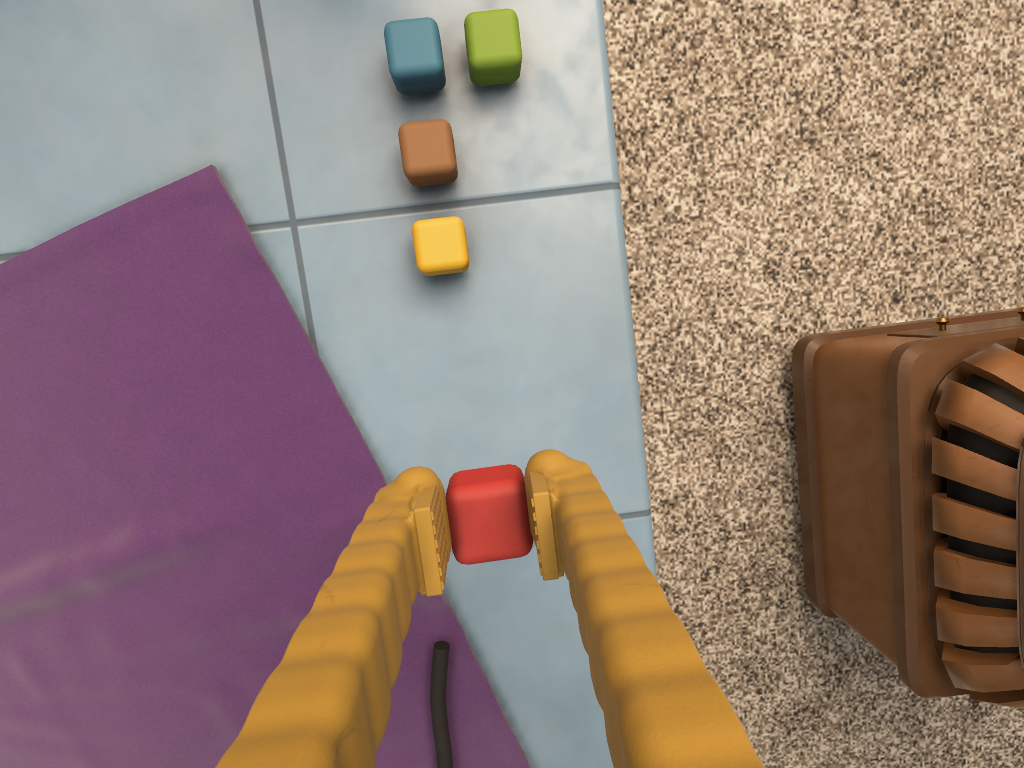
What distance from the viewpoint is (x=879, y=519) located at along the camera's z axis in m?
0.913

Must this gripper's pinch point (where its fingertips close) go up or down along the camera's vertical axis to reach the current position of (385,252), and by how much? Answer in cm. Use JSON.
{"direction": "up", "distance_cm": 14.4}

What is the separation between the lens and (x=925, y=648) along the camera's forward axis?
862 mm

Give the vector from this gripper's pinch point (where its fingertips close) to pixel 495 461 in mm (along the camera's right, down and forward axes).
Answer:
(-2, 5, 180)

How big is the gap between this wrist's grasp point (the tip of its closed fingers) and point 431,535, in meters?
0.040

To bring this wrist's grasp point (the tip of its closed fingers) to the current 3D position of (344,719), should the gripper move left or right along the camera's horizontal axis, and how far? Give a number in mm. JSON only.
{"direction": "left", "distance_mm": 20}

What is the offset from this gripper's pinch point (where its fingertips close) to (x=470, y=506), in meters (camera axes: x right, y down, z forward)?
(-0.007, -0.003, -0.005)

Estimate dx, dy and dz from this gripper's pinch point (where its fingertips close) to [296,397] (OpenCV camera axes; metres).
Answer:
(-0.143, -0.042, 0.165)

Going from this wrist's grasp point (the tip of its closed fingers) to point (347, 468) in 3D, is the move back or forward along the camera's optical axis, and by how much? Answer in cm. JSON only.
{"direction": "forward", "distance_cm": 17.2}

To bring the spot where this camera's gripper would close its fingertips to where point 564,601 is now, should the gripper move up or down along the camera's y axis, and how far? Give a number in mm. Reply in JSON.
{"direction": "down", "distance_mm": 114}

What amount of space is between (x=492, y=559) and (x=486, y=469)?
3.9 cm

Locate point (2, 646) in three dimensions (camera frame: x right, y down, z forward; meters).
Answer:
(-0.372, 0.192, 0.405)

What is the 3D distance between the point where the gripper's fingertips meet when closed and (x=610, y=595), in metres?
0.110

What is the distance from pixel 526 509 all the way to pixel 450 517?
0.102 ft

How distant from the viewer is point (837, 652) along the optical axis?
1.230 metres

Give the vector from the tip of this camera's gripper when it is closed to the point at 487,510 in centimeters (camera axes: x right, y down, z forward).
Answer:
(0.0, -0.1, -0.4)

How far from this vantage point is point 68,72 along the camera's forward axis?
36.4cm

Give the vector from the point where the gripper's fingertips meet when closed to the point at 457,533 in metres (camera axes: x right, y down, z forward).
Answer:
(-0.012, 0.009, -0.003)

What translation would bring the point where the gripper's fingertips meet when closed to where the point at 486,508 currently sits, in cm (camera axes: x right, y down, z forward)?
(0.0, -0.2, -0.4)

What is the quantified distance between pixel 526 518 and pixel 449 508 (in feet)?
0.104
